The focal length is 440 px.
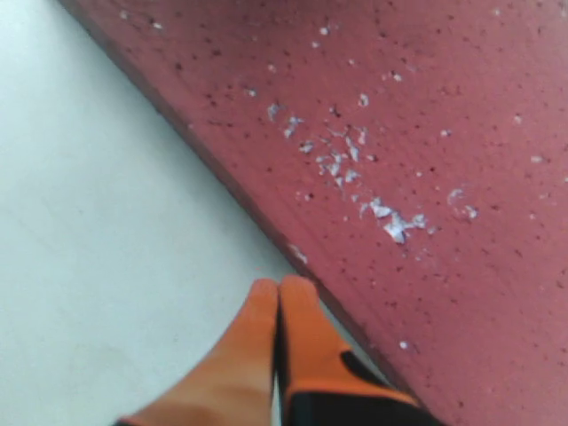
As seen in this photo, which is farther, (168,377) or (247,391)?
(168,377)

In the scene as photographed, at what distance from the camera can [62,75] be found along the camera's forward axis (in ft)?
0.513

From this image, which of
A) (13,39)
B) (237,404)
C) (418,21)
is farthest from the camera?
(418,21)

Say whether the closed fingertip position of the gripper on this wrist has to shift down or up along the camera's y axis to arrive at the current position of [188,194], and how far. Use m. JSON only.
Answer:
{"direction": "up", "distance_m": 0.032}

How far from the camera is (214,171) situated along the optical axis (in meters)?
0.165

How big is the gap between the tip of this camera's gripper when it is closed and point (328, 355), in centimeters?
4.2

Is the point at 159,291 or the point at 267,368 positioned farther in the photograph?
the point at 159,291

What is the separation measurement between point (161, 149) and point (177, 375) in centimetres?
8.5

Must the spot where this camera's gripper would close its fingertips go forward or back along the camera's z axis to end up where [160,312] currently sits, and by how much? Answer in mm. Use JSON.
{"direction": "forward", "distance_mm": 44}

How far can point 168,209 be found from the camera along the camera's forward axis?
0.540ft

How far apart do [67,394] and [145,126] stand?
0.327 feet

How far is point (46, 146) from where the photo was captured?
0.511ft

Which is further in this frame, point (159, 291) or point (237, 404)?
point (159, 291)

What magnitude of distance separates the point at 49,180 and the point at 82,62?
44 mm

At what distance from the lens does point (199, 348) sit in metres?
0.167

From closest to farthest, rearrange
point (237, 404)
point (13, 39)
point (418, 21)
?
point (237, 404) → point (13, 39) → point (418, 21)

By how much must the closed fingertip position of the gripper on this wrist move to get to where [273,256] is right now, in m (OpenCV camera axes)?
(-0.003, -0.007, 0.053)

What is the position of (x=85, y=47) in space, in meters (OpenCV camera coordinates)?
(-0.070, -0.053, 0.158)

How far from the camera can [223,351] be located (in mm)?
80

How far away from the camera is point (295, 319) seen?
9.3cm

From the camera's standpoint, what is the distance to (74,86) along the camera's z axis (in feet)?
0.516

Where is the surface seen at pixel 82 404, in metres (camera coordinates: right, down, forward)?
(-0.072, 0.075, 0.158)

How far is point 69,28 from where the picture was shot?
6.17 inches

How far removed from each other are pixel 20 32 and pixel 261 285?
124mm

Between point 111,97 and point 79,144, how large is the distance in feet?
0.067

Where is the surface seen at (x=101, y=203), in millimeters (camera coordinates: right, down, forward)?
(-66, 3, 160)

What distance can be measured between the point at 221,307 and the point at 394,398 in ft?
0.363
